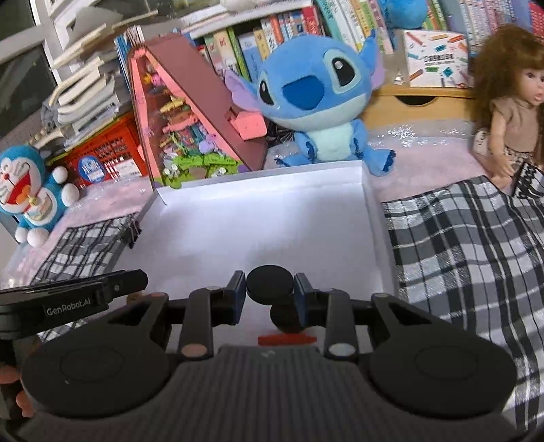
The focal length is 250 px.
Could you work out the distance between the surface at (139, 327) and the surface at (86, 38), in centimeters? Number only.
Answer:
53.4
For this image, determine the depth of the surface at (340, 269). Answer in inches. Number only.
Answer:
8.7
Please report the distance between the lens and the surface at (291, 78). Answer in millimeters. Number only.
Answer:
244
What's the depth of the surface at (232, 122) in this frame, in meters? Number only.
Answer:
0.335
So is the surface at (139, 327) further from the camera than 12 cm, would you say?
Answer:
No
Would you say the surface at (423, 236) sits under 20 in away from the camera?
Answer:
Yes
